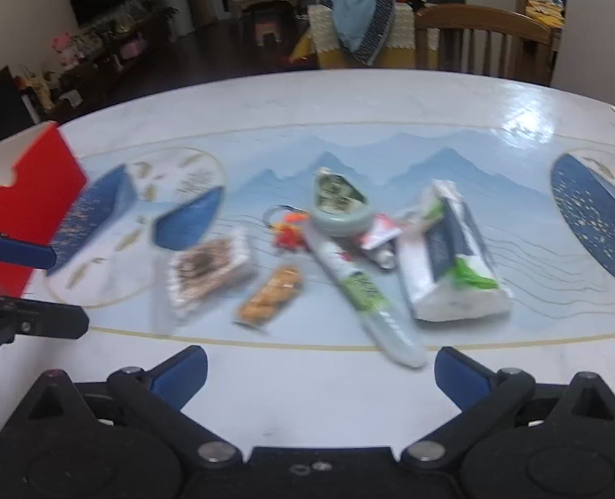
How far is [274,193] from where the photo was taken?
1.147ft

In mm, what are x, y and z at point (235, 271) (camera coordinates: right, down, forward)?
(-55, 16, 268)

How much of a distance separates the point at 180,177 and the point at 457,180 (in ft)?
1.002

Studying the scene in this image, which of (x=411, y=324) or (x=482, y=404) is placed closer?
(x=482, y=404)

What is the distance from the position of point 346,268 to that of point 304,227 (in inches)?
2.18

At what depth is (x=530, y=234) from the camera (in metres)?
0.275

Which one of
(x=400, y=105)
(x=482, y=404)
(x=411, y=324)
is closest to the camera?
(x=482, y=404)

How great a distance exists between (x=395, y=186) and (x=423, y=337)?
15.9 centimetres

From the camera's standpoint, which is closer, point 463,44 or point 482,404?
point 482,404

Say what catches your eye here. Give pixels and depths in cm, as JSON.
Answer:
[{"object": "open red box", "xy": [30, 208], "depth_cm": 32.9}, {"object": "tissue pack", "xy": [450, 265], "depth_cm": 22.2}, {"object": "red toy", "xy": [290, 232], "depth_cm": 29.3}, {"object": "wooden chair", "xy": [484, 36], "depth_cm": 111.9}, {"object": "snack packet", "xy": [274, 296], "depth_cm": 25.3}, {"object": "oval grey-green case", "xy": [338, 203], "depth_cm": 27.2}]

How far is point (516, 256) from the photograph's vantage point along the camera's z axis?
0.263 metres

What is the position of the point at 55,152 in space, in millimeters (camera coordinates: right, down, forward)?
(-326, -129, 362)

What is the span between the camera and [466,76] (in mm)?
494

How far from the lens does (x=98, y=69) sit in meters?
2.488

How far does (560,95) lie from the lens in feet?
1.468

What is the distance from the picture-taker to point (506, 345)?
0.710ft

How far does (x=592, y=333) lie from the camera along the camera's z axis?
8.07 inches

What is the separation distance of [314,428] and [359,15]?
69.38 inches
